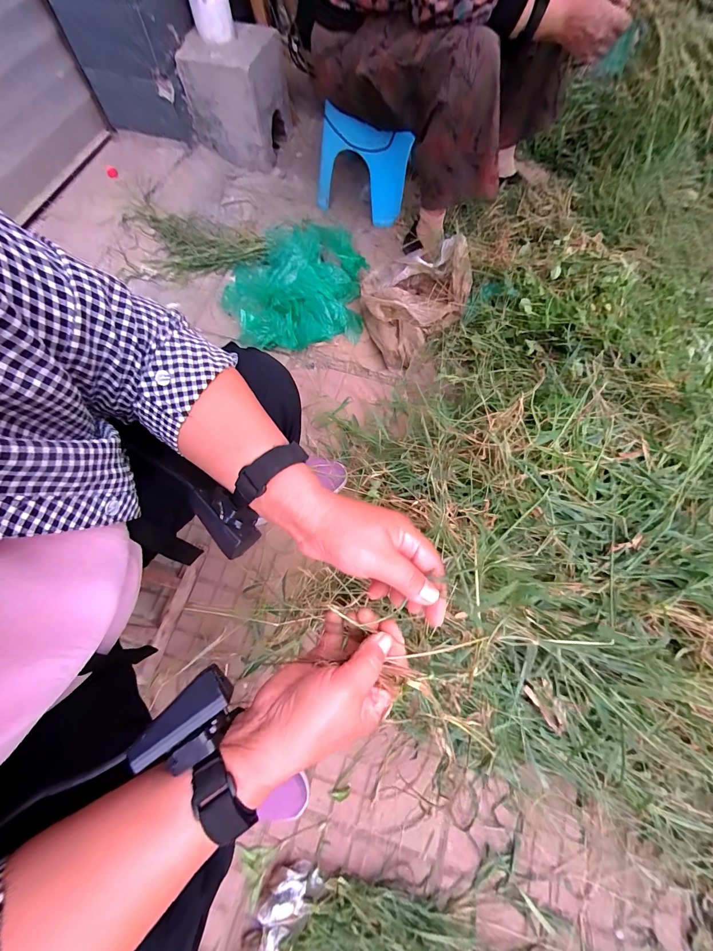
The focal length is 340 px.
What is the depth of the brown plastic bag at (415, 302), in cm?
91.6
